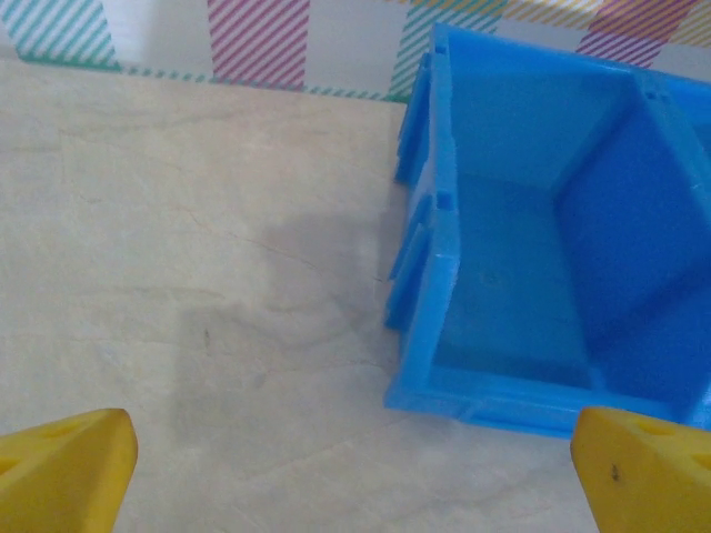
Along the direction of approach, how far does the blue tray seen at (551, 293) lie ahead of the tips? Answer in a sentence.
In the gripper's forward direction, the gap from the tips to the blue tray seen at (551, 293) measures 20.4 centimeters.

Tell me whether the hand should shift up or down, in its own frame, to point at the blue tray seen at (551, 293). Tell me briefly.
Go down.

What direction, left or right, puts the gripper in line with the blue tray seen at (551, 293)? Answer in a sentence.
To center on the blue tray seen at (551, 293), the arm must translate right.

